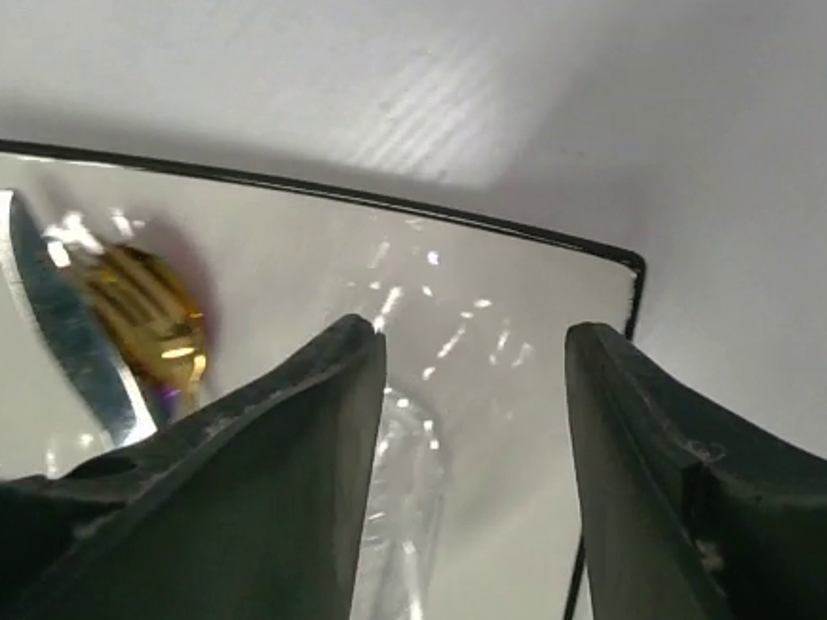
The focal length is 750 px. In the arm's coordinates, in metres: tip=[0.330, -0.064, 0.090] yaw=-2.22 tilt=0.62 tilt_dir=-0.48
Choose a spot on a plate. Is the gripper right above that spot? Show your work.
Plate: pixel (474, 297)
Going straight down, the gripper lands at: (504, 242)
Error right in the image ~ -0.008 m
Error up in the image ~ -0.017 m
Image right, in the arm's axes = (cos(yaw), sin(yaw)) = (cos(-2.22), sin(-2.22)) = (-0.605, -0.797)
Image up, in the arm's axes = (-sin(yaw), cos(yaw)) = (0.797, -0.605)
Move = error right * image right + error up * image up = -0.008 * (-0.605, -0.797) + (-0.017) * (0.797, -0.605) = (-0.009, 0.017) m
Goal = tip + move = (0.330, -0.064) + (-0.009, 0.017) = (0.321, -0.047) m
Distance to move = sqrt((-0.009)**2 + 0.017**2) = 0.019 m
Lined up (within 0.02 m)? 0.019 < 0.02, so yes
